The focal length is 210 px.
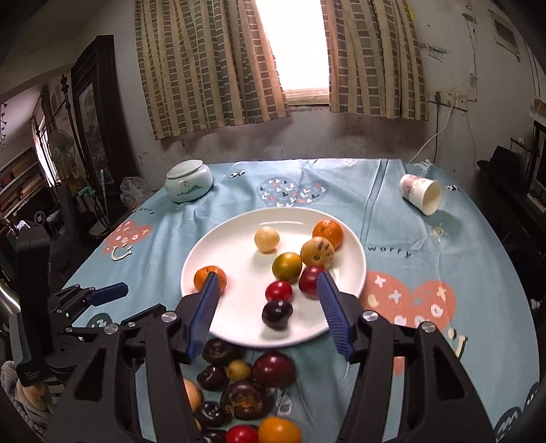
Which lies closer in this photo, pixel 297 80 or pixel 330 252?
pixel 330 252

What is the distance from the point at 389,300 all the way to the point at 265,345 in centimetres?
16.3

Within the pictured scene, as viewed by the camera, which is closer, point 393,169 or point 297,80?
point 393,169

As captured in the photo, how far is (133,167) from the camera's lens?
1413 millimetres

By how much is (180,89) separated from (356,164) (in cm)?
104.3

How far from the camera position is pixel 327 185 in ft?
1.525

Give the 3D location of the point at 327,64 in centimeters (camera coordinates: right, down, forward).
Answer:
(27.1, -75.7, 76.4)

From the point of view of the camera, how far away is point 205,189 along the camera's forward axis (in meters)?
0.542

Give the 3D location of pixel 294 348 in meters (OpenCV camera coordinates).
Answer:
(0.027, 0.138, 0.200)

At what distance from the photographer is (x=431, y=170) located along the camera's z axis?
0.447 m

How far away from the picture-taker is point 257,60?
2.437 feet

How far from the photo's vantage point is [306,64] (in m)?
0.791

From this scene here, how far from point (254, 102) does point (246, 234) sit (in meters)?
0.768

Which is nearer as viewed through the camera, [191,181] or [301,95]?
[191,181]

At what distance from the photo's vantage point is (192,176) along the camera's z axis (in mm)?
507

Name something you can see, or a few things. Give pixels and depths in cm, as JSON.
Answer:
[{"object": "jar", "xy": [188, 181], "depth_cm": 50.1}, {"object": "plate", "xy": [218, 245], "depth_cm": 34.8}, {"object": "tipped cup", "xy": [420, 193], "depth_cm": 31.8}]

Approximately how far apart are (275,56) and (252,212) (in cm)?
89.4

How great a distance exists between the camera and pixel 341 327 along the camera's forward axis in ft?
0.260
